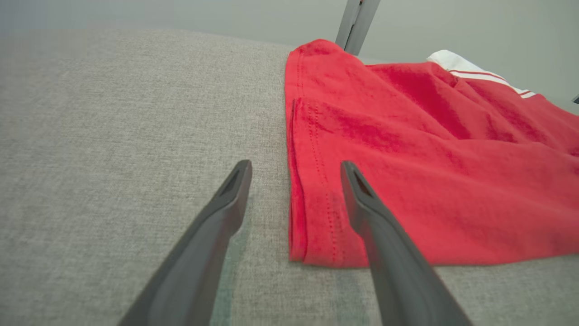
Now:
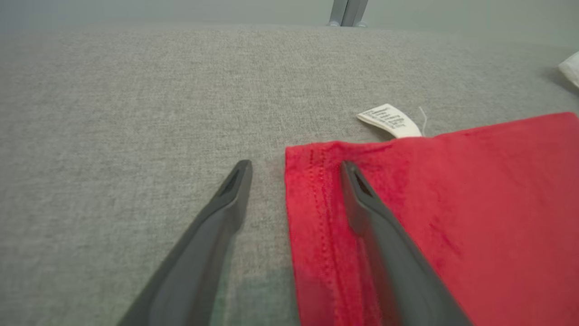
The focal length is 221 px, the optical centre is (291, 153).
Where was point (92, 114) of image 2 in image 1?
[173, 63]
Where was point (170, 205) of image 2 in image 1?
[215, 103]
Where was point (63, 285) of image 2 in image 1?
[159, 121]
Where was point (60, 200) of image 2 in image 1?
[157, 93]
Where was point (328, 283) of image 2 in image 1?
[292, 137]
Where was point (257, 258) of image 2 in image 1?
[257, 127]
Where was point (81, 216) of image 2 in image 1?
[168, 100]
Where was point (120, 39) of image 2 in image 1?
[185, 34]
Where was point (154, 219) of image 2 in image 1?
[207, 106]
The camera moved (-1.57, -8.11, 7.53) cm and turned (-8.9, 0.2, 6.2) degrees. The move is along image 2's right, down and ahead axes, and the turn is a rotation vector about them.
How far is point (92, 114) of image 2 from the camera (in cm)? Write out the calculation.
Same point in image 1: (173, 63)
Lens distortion: too large to triangulate
Depth ~ 11.3 cm
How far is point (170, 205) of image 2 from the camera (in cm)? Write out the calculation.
Same point in image 1: (215, 103)
Lens distortion: small
With the camera's turn undone = (215, 103) rotated by (8.9, -0.2, -6.2) degrees = (203, 74)
Shift in y = 74 - 205 = -131 px
Pixels from centre = 74 - 153 = -79 px
Depth = (focal length * move down - pixels from centre * move ahead) / shift = (221 * (-8.11) - (-79) * 7.53) / (-131) = (-1792.31 - (-594.87)) / (-131) = -1197.44 / (-131) = 9.1 cm
